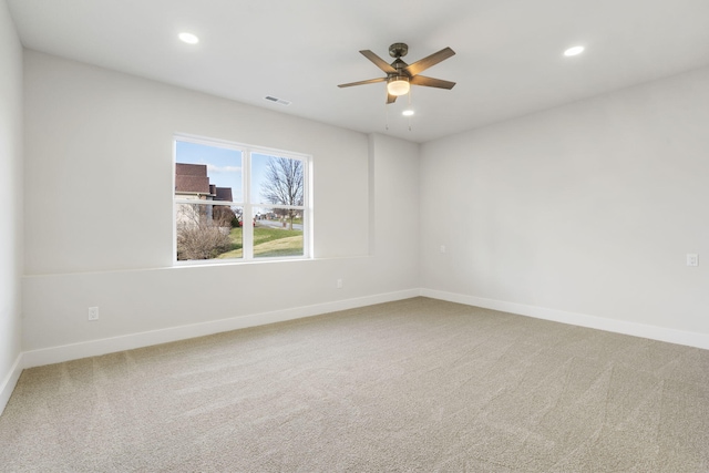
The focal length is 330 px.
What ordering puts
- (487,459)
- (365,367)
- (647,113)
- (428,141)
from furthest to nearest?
(428,141) > (647,113) > (365,367) > (487,459)

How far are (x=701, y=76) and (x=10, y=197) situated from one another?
6323mm

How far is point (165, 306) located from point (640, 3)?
4914 mm

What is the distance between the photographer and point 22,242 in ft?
9.45

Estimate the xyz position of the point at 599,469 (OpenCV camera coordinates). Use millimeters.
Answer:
(1216, 1153, 1636)

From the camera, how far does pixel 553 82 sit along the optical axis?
3.64 metres

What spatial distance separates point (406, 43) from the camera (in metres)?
2.88

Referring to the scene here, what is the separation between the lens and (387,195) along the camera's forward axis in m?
5.67

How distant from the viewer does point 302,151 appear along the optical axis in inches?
189

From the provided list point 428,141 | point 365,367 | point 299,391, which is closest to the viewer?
point 299,391

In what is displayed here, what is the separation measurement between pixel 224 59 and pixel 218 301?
8.53 feet

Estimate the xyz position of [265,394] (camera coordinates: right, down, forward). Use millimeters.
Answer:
(-653, 1161, 2418)

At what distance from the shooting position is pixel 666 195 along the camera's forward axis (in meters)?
3.54

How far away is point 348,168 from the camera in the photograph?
17.4 feet

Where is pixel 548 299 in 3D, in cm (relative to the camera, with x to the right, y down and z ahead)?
(263, 85, 446)

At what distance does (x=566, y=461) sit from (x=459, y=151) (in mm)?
4669

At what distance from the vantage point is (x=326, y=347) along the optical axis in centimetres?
340

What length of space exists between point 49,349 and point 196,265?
1.44m

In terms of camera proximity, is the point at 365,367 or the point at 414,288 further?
the point at 414,288

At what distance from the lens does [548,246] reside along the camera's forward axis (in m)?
4.47

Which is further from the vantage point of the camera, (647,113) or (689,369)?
(647,113)

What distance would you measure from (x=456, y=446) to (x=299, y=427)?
92cm

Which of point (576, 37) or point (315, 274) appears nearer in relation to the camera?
point (576, 37)
